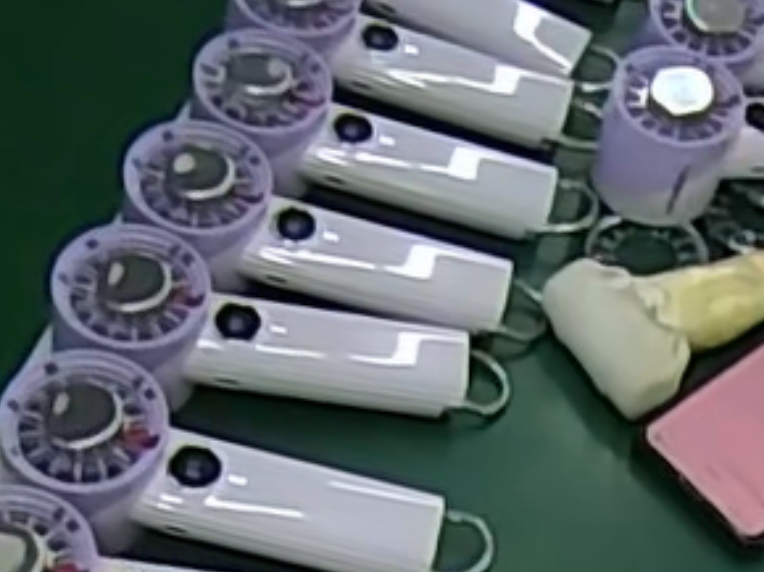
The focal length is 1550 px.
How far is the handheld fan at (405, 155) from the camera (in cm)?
72.8
